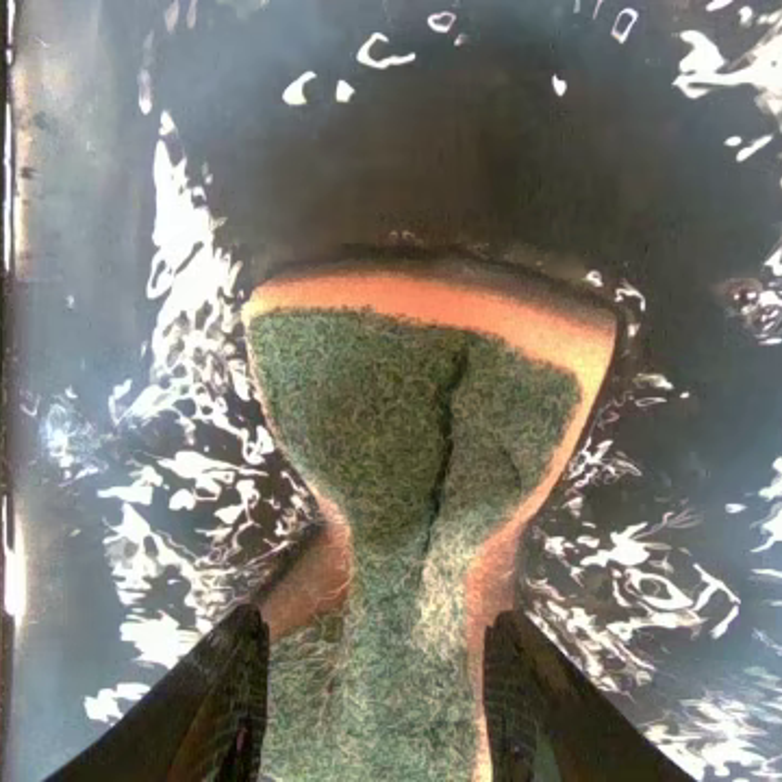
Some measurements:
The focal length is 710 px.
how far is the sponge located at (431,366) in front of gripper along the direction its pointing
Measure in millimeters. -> 16
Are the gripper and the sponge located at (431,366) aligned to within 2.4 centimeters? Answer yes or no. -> no
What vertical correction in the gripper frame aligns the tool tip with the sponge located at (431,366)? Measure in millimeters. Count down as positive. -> -34
